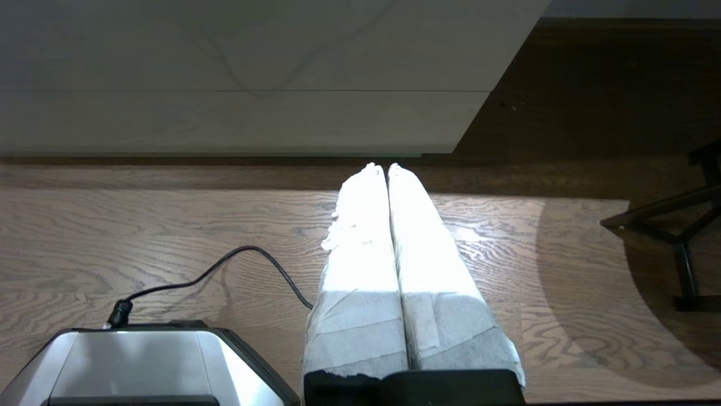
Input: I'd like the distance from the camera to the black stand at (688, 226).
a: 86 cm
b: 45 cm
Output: a
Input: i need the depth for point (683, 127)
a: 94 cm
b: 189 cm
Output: a
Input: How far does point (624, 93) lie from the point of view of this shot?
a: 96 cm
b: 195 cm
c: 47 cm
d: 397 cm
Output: a
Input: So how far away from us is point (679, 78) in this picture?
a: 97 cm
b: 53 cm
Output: a
